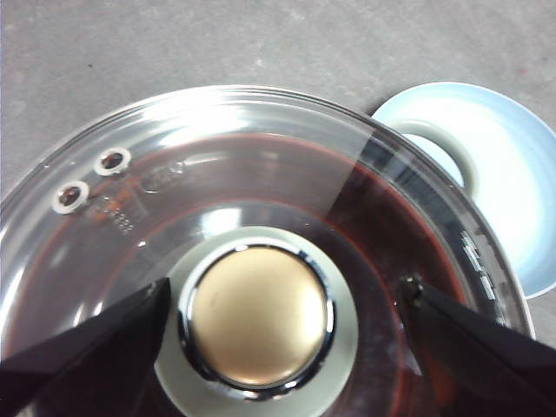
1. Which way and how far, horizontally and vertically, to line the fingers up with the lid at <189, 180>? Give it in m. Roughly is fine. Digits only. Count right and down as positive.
[-0.05, -0.02]
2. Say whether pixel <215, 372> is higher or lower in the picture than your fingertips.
lower
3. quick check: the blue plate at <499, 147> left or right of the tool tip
right
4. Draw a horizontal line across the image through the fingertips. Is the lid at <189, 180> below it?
no
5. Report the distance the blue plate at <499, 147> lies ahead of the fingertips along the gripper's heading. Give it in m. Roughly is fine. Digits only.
0.26
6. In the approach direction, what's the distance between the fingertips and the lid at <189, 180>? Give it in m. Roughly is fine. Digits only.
0.08
